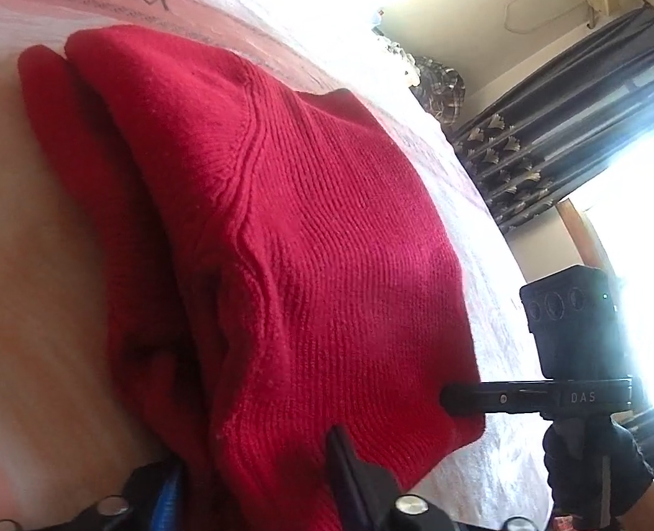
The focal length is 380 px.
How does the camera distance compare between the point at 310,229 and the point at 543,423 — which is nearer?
the point at 310,229

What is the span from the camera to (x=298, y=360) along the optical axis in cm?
10.7

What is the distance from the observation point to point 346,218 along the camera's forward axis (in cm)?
16.2

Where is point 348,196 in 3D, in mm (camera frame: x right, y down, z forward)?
(10, -32, 173)

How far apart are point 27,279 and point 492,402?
0.706 ft

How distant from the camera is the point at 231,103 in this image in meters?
0.130

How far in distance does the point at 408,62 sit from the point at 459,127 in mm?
1051

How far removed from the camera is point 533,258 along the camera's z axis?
2.416 m

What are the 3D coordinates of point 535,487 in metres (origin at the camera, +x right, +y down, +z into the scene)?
(0.247, 0.227, 0.327)

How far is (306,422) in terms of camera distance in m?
0.101

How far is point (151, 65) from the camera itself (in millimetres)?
101

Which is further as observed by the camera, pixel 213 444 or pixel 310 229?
pixel 310 229

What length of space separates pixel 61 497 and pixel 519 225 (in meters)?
2.782

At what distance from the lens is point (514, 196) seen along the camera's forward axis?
2429 mm

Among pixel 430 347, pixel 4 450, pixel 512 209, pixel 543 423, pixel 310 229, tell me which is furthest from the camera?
pixel 512 209

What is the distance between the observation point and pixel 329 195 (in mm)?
161

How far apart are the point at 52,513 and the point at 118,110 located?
0.109 metres

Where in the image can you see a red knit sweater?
(278,261)
